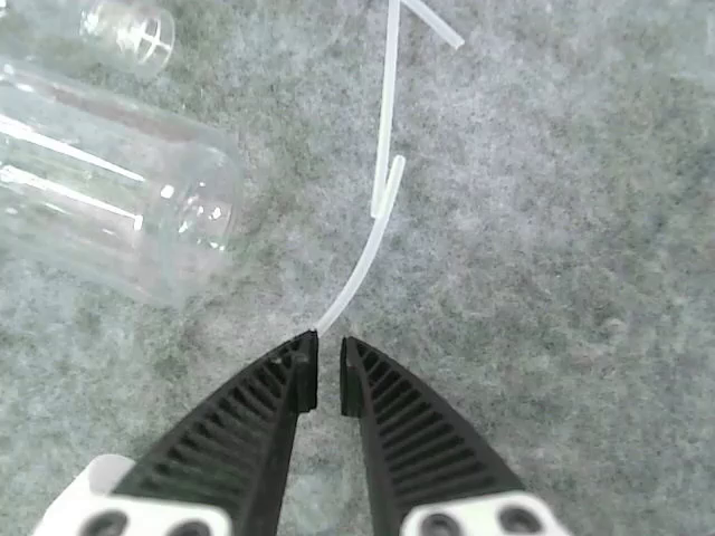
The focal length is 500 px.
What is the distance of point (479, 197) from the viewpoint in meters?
0.163

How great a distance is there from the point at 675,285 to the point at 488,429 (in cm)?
7.5

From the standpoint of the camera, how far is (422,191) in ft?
0.534

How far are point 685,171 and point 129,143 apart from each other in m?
0.181

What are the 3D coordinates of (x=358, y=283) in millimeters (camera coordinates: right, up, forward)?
(-3, -5, 159)

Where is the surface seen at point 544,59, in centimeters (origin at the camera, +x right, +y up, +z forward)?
(5.9, 7.0, 16.9)

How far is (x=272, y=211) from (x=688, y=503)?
15.7 cm

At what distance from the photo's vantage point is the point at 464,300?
0.159m

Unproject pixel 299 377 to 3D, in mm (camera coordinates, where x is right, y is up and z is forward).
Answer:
(-16, -26, 121)

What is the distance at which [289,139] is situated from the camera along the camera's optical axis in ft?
0.542

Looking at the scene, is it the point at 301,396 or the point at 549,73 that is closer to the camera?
the point at 301,396

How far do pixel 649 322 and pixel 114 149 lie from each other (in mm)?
178

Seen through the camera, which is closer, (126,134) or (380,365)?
(380,365)

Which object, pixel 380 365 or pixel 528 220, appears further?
pixel 528 220

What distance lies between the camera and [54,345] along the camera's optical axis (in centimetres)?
15.5

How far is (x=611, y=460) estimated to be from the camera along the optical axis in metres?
0.153

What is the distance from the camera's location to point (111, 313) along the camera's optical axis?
0.158 metres

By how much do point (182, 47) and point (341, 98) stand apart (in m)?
0.056

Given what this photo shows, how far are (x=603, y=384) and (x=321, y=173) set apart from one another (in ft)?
0.363

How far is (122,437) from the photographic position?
0.151 meters

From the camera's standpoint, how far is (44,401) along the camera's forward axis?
5.99 inches
